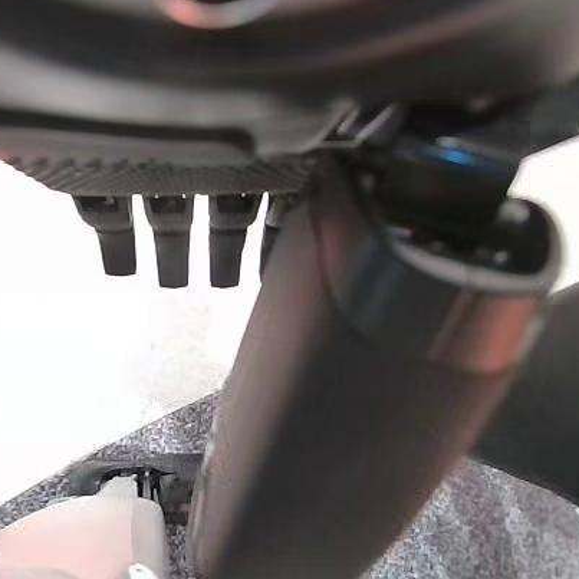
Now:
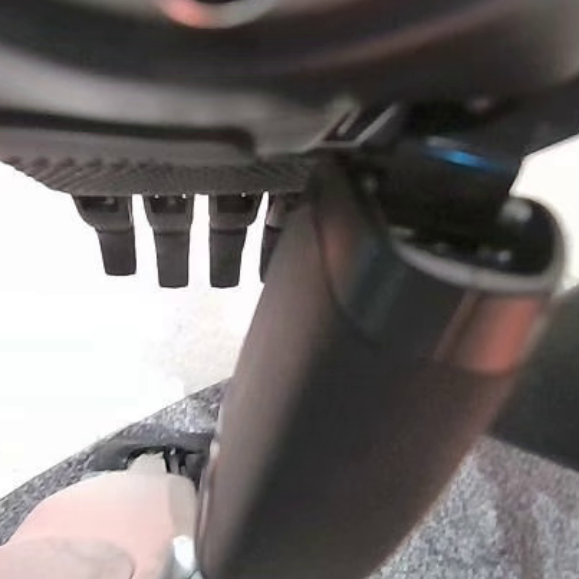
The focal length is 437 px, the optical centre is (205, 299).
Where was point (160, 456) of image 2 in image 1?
[132, 478]
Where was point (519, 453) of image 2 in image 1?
[491, 468]
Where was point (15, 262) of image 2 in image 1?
out of view
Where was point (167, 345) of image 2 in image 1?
[143, 364]
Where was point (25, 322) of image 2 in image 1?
out of view
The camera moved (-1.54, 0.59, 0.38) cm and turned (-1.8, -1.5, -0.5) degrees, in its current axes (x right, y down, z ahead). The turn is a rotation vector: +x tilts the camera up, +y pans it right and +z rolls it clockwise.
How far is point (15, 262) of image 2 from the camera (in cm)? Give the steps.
Same point in image 1: out of view, so can't triangulate
Depth ≈ 53.9 cm
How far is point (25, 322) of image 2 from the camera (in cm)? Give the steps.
Same point in image 1: out of view, so can't triangulate
Depth ≈ 52.1 cm
